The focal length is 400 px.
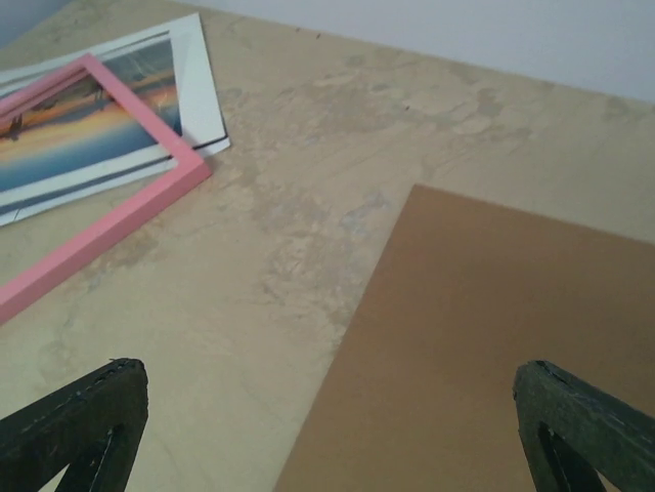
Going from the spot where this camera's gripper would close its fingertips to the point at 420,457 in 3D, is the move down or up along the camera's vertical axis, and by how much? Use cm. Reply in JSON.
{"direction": "down", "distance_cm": 10.8}

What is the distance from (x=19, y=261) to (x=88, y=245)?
0.088m

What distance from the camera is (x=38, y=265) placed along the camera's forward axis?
38.1 centimetres

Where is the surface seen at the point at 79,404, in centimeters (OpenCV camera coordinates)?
(-4.5, 2.9, 7.1)

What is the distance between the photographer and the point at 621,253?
319 mm

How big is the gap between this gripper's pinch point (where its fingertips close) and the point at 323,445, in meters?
0.210

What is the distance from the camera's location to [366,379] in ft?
0.971

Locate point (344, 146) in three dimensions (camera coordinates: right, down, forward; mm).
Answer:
(18, -105, 430)

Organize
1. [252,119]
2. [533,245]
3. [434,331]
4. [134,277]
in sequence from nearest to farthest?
1. [434,331]
2. [533,245]
3. [134,277]
4. [252,119]

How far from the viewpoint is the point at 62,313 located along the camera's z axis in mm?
368

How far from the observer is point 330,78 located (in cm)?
49.6

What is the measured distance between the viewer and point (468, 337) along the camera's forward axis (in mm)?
301

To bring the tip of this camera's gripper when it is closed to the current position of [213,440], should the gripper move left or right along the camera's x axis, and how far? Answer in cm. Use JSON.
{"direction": "left", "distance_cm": 8.4}

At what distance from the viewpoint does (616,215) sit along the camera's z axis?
339mm

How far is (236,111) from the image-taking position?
1.603 feet

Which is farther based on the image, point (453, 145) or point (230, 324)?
point (453, 145)

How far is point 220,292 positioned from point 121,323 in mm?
92

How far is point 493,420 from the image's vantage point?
10.59 inches

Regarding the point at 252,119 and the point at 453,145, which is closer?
the point at 453,145

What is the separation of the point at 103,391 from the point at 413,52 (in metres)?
0.524

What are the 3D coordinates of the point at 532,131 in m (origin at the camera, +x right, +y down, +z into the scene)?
(0.208, -0.114, 0.403)

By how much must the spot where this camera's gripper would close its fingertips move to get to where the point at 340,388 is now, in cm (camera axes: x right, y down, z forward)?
(0.9, 7.4, 20.0)

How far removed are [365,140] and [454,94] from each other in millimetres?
119

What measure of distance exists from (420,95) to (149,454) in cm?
43.3

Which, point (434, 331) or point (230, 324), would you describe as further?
point (230, 324)

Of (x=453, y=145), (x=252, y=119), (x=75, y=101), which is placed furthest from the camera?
(x=75, y=101)

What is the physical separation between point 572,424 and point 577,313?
26.9cm
